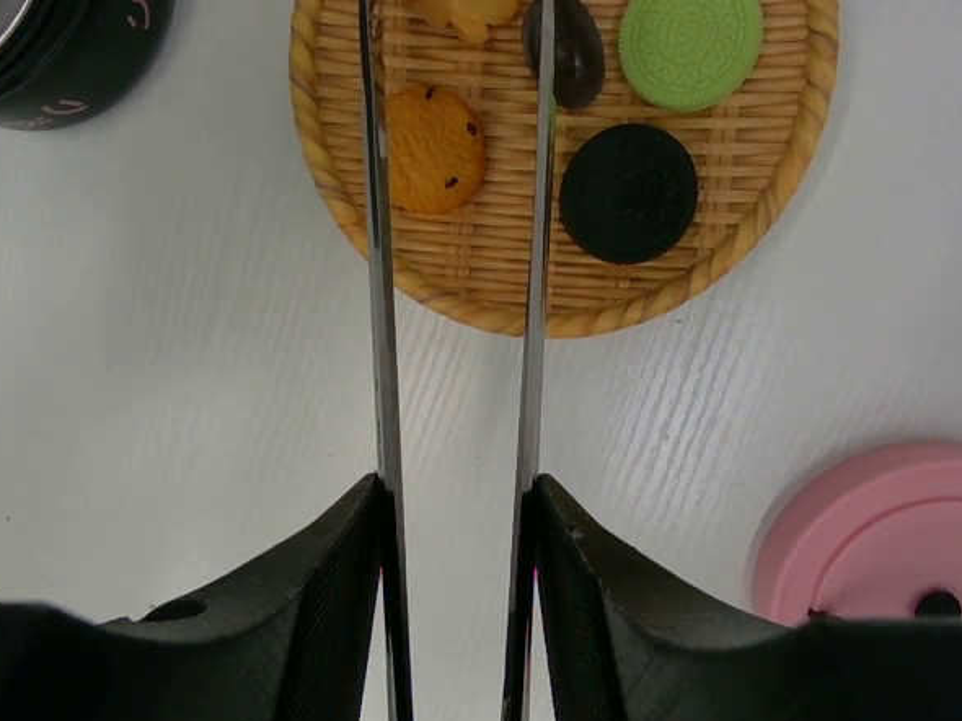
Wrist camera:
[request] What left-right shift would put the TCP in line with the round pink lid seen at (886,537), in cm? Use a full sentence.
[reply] Measured left/right from the fingertips, the round pink lid seen at (886,537) sits 15.7 cm to the right.
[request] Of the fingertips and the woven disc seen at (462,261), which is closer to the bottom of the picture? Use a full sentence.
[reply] The fingertips are closer to the bottom edge than the woven disc seen at (462,261).
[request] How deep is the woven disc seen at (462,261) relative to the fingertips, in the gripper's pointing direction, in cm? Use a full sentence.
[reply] The approach-axis offset between the TCP and the woven disc seen at (462,261) is 10.4 cm.
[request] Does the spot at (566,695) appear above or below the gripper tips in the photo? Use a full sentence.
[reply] In the photo, the spot at (566,695) is below the gripper tips.
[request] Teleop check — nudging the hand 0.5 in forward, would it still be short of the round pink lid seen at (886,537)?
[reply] yes
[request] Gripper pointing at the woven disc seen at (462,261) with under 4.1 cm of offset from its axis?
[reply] yes
